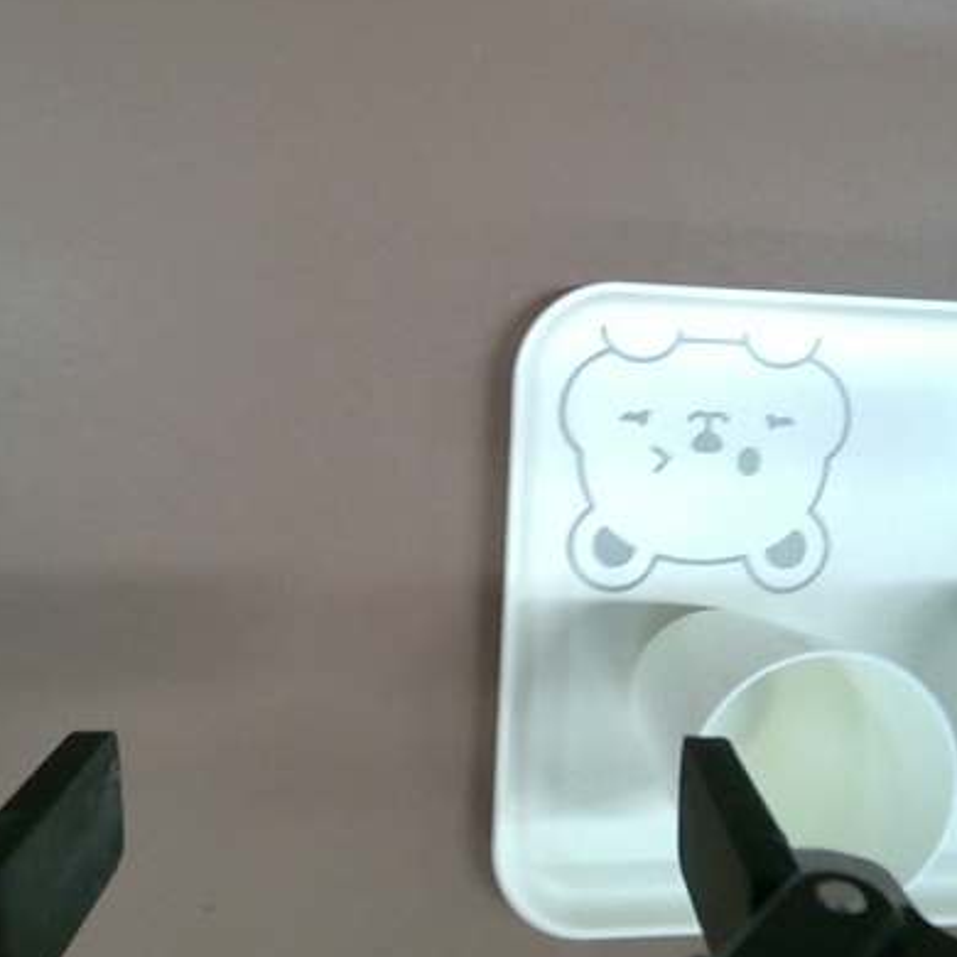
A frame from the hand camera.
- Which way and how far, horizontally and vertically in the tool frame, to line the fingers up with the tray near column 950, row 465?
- To line the gripper up with the tray near column 950, row 465 in its own frame, it should move 18.5 cm to the right and 3.4 cm up.
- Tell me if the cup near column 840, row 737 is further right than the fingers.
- Yes
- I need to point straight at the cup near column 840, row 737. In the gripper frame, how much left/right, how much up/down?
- The alignment correction needed for the cup near column 840, row 737 in the gripper frame is 13.9 cm to the right and 5.6 cm down.
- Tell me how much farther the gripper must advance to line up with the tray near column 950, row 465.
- It's 17.6 cm.
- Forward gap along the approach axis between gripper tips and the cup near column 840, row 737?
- Roughly 15.3 cm.
